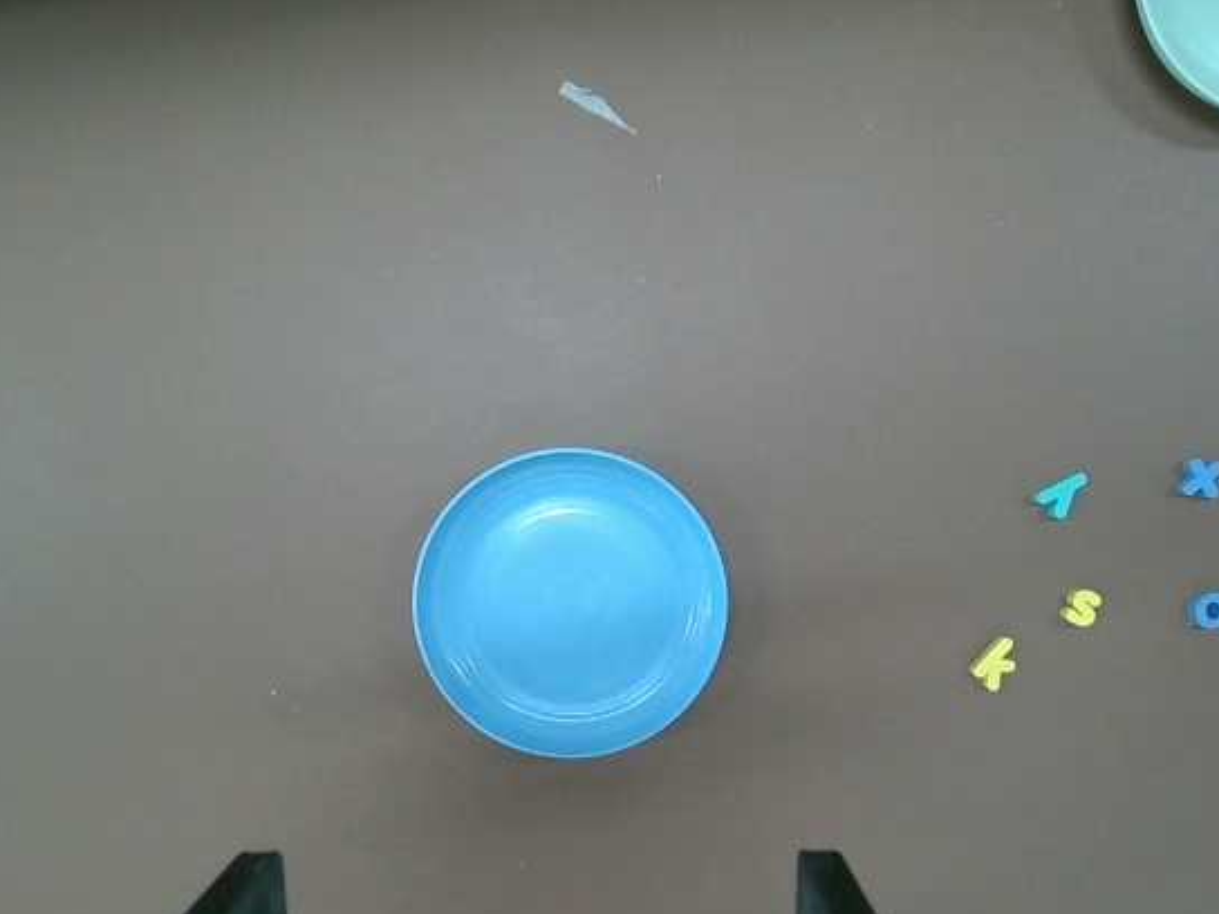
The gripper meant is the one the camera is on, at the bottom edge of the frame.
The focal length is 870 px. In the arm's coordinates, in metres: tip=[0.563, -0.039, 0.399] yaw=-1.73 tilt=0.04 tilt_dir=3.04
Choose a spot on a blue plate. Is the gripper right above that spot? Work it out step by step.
Blue plate: pixel (570, 603)
Where the gripper would land: (581, 560)
Offset right in the image: about -0.008 m
Offset up in the image: about -0.028 m
Image right, in the arm's axes = (cos(yaw), sin(yaw)) = (cos(-1.73), sin(-1.73)) = (-0.159, -0.987)
Image up, in the arm's axes = (-sin(yaw), cos(yaw)) = (0.987, -0.159)
Move = offset right * image right + offset up * image up = -0.008 * (-0.159, -0.987) + (-0.028) * (0.987, -0.159) = (-0.026, 0.012) m
New position = tip + move = (0.563, -0.039) + (-0.026, 0.012) = (0.537, -0.027) m
Distance to move = sqrt((-0.026)^2 + 0.012^2) = 0.029 m
Lined up (within 0.02 m)? 0.029 >= 0.02, so no
